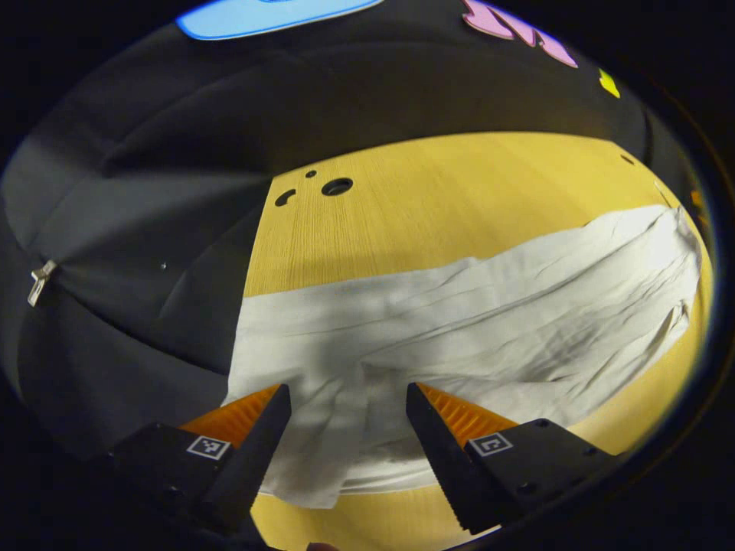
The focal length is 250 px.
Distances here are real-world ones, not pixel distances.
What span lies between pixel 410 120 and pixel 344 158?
0.153 meters

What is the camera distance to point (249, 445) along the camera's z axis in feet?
0.215

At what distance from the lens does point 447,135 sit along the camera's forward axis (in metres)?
0.389

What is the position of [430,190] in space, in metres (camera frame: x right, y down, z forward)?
(0.086, -0.129, 0.303)

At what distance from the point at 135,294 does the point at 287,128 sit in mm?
464

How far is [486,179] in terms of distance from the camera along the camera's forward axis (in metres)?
0.292

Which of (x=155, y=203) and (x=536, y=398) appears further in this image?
(x=155, y=203)

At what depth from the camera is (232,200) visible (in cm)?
42.4

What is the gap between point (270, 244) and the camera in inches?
12.33

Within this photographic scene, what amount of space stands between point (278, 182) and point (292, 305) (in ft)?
1.086

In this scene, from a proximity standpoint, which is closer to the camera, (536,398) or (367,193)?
(536,398)

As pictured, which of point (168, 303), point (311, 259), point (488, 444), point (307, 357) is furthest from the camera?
point (168, 303)

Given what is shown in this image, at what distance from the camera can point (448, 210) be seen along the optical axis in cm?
27.1

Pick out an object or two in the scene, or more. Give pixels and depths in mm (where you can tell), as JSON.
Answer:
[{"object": "trousers", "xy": [469, 329], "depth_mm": 175}, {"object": "small metal clip", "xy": [40, 279]}, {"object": "black cloth wall", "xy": [125, 291]}]

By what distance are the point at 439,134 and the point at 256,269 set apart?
0.425 metres

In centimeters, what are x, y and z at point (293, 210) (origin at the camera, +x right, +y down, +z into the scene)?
(-11.2, -11.5, 35.2)

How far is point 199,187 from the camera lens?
1.170 feet

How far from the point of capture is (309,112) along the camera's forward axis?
0.306 metres
